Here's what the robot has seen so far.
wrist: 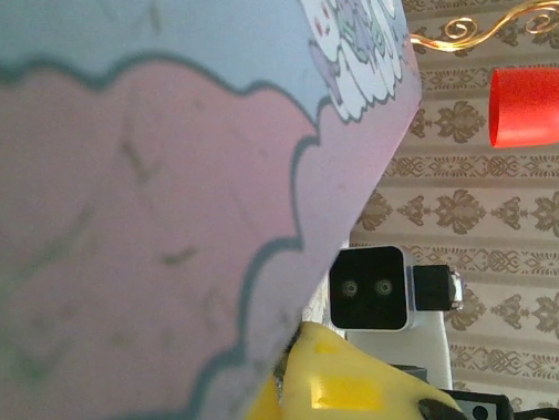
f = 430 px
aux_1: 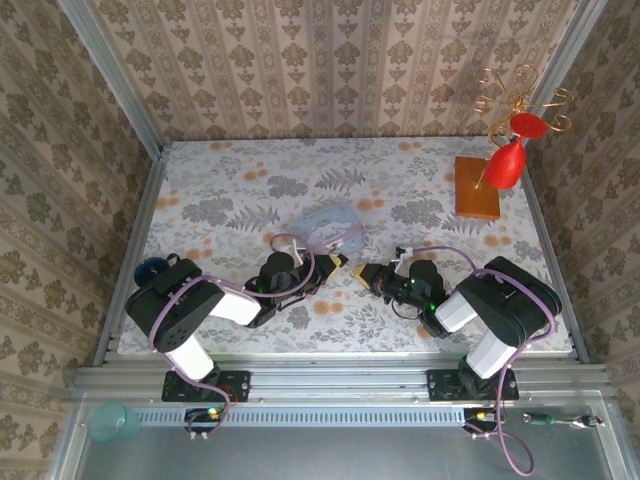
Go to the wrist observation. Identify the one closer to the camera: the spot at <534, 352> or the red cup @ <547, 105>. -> The red cup @ <547, 105>
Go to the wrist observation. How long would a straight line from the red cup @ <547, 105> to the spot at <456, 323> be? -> 34.5 cm
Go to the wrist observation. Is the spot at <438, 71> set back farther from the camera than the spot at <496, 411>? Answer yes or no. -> Yes
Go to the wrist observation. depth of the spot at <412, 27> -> 71.0 cm
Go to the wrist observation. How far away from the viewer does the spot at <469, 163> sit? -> 65.7 cm
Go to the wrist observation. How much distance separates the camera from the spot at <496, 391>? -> 61.0 cm
